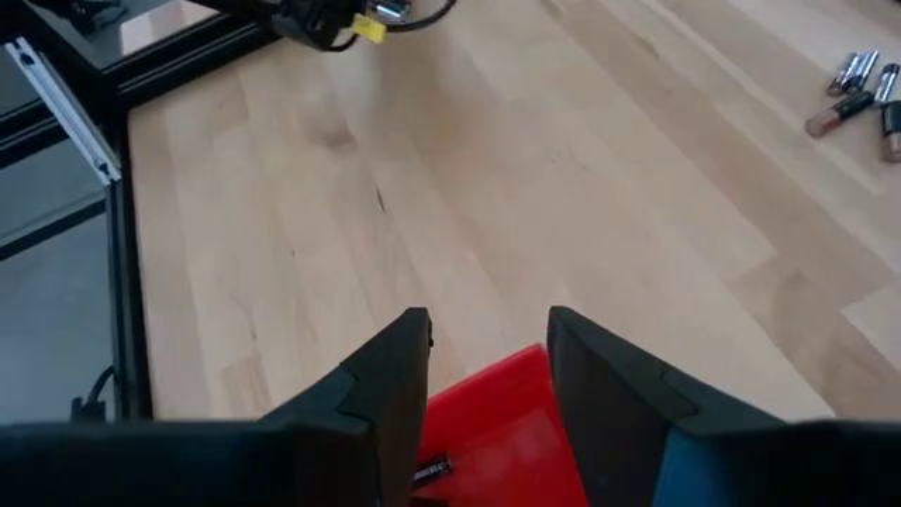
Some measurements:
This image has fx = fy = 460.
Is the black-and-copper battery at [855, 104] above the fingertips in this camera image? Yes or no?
Yes.
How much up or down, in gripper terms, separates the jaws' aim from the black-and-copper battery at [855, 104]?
3.9 cm up.
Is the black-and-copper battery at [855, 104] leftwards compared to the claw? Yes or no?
No.
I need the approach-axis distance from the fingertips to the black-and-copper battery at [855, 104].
Approximately 27.1 cm.
